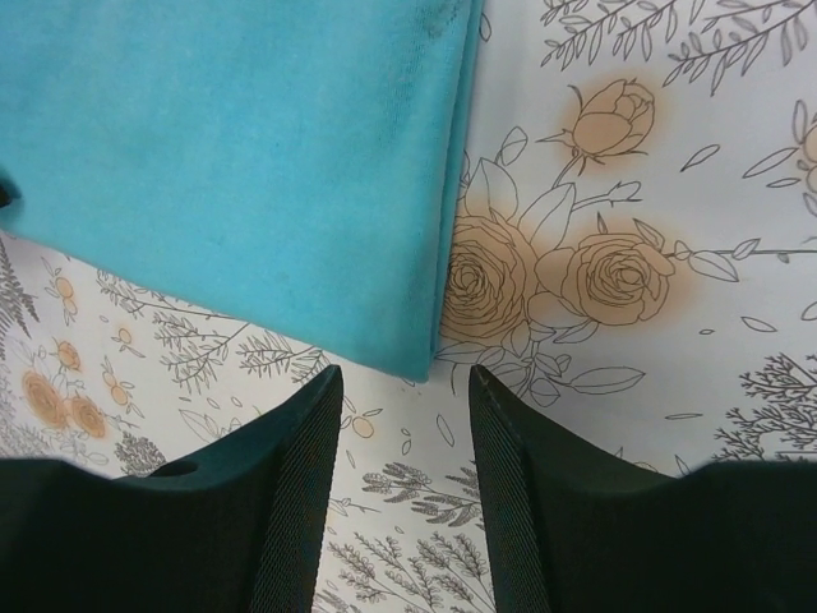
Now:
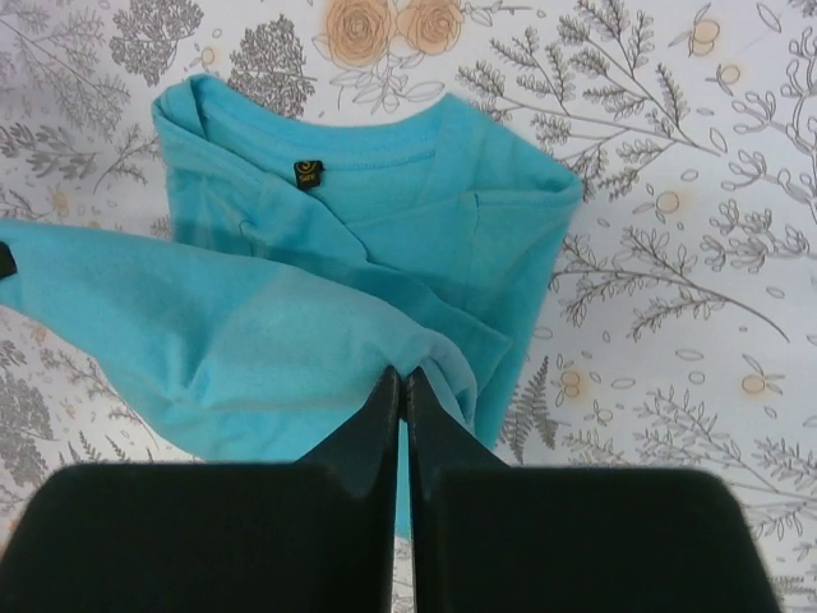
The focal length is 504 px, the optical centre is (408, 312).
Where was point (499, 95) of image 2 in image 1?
out of view
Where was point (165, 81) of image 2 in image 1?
out of view
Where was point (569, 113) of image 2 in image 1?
out of view
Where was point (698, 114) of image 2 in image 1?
out of view
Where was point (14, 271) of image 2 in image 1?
out of view
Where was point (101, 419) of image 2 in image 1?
out of view
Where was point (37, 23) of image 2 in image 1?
out of view
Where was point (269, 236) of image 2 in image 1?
out of view
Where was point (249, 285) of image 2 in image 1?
out of view
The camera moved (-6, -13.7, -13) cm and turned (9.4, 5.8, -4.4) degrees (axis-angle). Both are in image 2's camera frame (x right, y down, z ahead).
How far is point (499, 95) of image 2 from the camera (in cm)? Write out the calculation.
Same point in image 1: out of view, so can't triangulate
Depth ~ 23.8 cm
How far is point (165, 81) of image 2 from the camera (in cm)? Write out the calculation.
Same point in image 1: out of view, so can't triangulate
Depth ~ 30.6 cm
